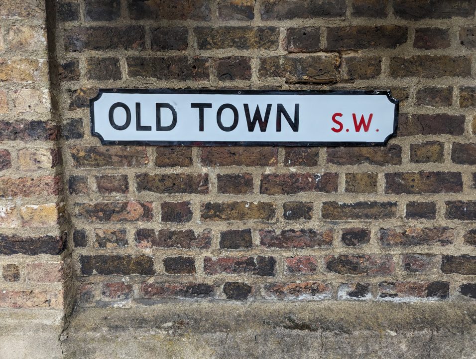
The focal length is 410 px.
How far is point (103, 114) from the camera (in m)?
1.12
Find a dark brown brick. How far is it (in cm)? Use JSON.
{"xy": [236, 37], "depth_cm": 111.1}
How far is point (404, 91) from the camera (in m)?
1.13
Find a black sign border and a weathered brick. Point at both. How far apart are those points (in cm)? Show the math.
Black sign border: at (251, 93), depth ≈ 111.7 cm
Weathered brick: at (170, 67), depth ≈ 111.7 cm
Gap in the image plane ≈ 23.3 cm
Depth gap = 111.7 - 111.7 = 0.0 cm
Total distance = √(gap in the image plane² + depth gap²) = √(23.3² + 0.0²) = 23.3 cm
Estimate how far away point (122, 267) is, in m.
1.20
